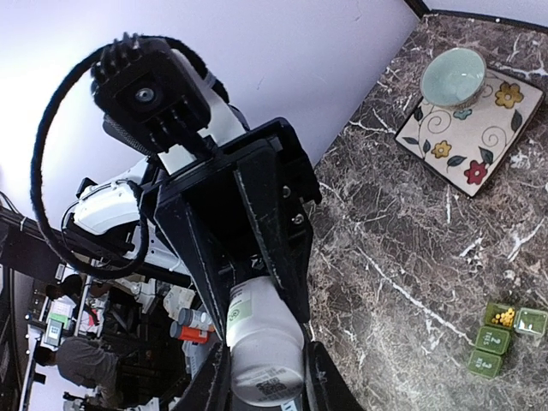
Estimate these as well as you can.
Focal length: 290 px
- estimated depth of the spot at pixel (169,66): 9.7 cm
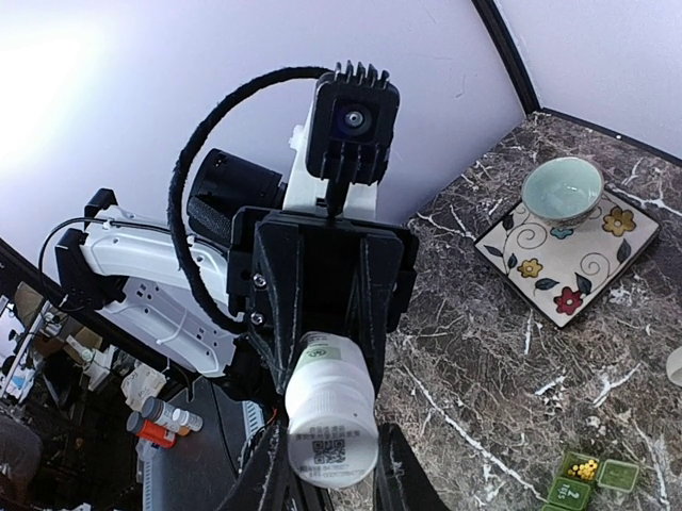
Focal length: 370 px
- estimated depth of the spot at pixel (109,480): 213.9 cm
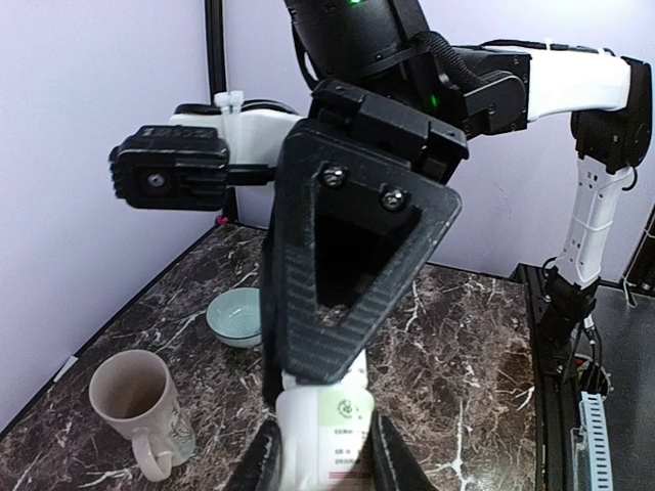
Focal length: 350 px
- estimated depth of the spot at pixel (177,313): 58.2 cm
